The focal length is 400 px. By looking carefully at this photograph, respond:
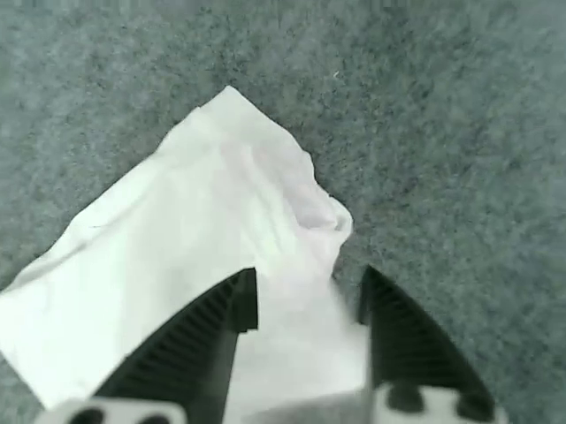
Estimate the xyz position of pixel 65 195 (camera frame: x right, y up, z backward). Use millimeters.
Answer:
(-119, 10, -220)

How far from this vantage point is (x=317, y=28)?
0.743 ft

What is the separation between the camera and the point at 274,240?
0.646ft

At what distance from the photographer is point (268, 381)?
8.02 inches

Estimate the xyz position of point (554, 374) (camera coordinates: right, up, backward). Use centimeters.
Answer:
(14.3, -8.5, -20.8)

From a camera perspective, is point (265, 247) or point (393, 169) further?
point (393, 169)

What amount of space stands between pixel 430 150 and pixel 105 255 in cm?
18.1

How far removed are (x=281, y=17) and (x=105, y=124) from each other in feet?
0.382

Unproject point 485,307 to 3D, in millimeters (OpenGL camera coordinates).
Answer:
(108, -50, -212)

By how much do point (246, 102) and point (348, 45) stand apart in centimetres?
7.3

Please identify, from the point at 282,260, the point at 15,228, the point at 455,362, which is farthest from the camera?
the point at 15,228

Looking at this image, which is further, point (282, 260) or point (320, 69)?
point (320, 69)

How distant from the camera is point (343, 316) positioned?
0.210 meters

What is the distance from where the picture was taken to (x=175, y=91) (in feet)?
0.737

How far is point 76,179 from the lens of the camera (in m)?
0.221

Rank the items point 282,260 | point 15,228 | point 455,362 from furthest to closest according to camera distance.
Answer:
point 15,228 > point 282,260 > point 455,362

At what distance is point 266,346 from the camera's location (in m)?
0.205

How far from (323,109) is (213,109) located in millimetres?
62

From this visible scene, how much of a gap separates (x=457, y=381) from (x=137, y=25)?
0.774ft

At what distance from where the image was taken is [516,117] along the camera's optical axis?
223 millimetres

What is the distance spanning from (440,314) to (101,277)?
178 millimetres

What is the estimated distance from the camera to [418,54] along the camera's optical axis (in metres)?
0.226

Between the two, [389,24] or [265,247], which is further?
[389,24]
